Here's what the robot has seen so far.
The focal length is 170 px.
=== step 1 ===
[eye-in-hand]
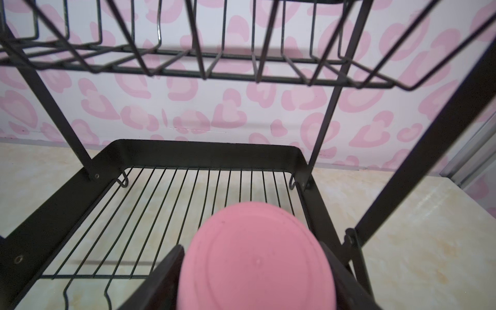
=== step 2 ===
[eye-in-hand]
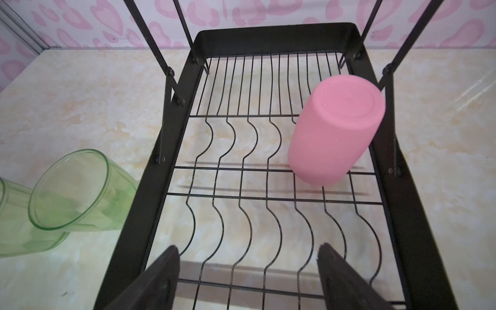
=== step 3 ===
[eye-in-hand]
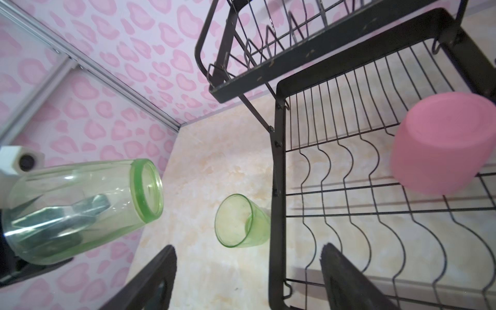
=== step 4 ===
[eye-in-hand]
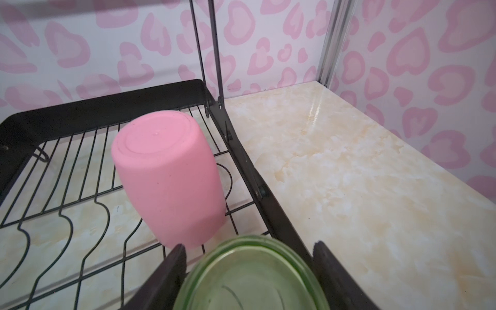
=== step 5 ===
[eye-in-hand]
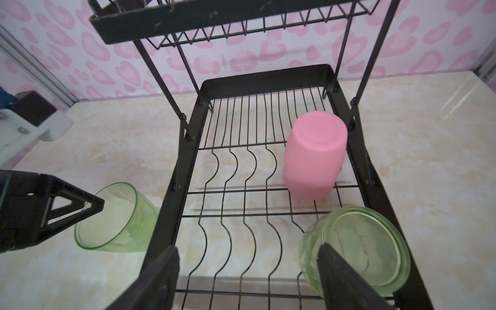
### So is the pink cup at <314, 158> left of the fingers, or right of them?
right

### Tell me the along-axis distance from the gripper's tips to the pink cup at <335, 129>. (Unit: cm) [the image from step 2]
7.4

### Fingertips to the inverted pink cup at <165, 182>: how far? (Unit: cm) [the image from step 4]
6.3

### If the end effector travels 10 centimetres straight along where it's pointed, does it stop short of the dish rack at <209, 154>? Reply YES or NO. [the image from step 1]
YES

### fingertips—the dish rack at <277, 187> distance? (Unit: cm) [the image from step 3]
21.2

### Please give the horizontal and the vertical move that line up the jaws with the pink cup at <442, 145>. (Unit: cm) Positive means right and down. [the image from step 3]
+17.9, -2.5

